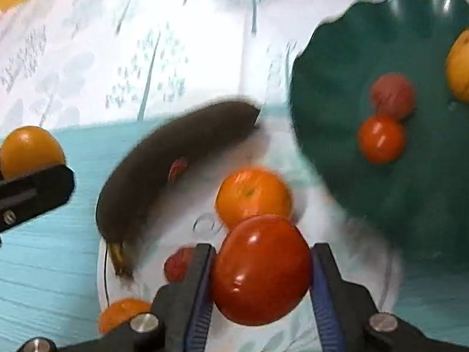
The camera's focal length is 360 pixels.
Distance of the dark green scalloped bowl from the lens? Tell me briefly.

Somewhere near 20.9 cm.

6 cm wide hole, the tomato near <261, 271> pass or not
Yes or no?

Yes.

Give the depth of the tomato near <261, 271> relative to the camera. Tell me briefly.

Roughly 9.8 cm.

